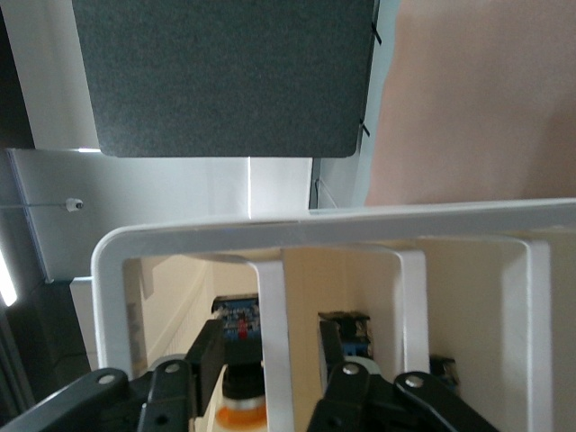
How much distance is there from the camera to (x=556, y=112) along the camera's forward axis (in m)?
0.264

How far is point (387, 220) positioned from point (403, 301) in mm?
42

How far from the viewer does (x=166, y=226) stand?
0.448 feet

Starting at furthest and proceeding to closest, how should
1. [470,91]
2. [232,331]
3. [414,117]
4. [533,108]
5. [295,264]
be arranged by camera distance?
1. [414,117]
2. [470,91]
3. [533,108]
4. [295,264]
5. [232,331]

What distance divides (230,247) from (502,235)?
0.137 m

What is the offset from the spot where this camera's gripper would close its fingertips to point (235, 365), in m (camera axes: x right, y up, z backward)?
(-0.023, -0.026, -0.045)

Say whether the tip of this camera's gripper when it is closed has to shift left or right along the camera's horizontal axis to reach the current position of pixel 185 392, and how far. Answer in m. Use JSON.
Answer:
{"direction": "left", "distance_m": 0.019}

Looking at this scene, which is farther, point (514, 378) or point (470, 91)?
point (470, 91)

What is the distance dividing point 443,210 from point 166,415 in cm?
13.3

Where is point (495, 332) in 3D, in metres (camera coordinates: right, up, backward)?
(0.121, -0.067, -0.205)

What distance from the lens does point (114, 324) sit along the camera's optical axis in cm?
13.8

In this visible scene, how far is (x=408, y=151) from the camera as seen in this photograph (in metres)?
0.496

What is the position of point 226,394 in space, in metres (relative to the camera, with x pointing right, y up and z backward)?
(-0.039, -0.106, -0.209)

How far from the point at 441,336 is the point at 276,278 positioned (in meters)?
0.177

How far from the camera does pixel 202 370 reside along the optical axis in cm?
12.5

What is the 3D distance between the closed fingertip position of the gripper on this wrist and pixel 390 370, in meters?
0.078

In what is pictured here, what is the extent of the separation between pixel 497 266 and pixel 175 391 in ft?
0.590

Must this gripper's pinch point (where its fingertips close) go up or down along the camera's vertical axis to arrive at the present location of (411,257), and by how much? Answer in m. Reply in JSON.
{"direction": "up", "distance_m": 0.045}

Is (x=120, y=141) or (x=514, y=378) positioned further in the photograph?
(x=120, y=141)

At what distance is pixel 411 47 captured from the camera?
1.573ft

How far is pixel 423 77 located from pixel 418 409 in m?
0.448

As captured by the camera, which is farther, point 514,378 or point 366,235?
point 514,378

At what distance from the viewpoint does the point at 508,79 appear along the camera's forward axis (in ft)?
1.015

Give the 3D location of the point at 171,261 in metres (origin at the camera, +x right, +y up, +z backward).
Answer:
(-0.069, -0.024, -0.200)

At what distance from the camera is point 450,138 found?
15.63 inches

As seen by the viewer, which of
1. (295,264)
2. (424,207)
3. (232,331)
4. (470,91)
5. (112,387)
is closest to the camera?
(112,387)

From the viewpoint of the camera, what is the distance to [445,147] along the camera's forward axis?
407mm
